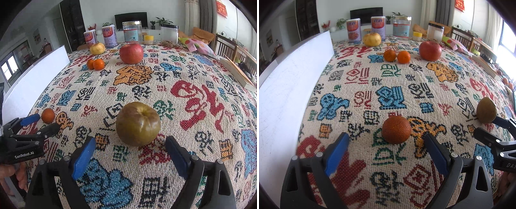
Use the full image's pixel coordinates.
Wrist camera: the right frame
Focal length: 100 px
camera distance the yellow pear @ x=371, y=39 minus the patterned tablecloth @ x=403, y=83 = 104 millimetres
depth excess of the red apple @ x=430, y=51 over pixel x=427, y=165 = 121 millimetres
the dark orange @ x=396, y=130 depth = 94 millimetres
pixel x=340, y=150 or pixel x=444, y=99 farther away = pixel x=444, y=99
pixel x=403, y=141 range from camera = 97 millimetres
measured depth of pixel x=466, y=114 = 131 millimetres
